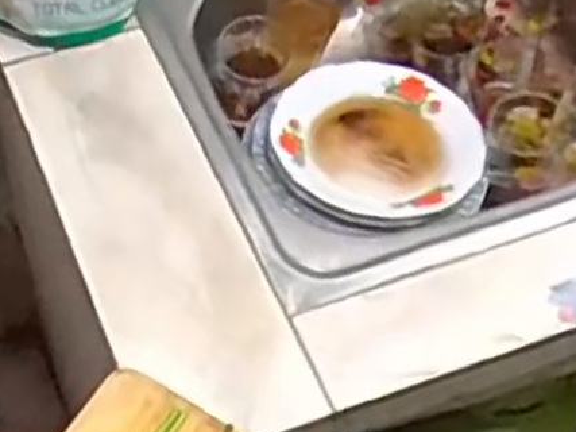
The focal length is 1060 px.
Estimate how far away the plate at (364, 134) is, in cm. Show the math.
Edges: (268, 143), (486, 143)
True size ~ 18.9 cm
Apparent size = 486 - 268 = 218 px
Depth = focal length * true size / apparent size = 1060 * 18.9 / 218 = 91.9 cm
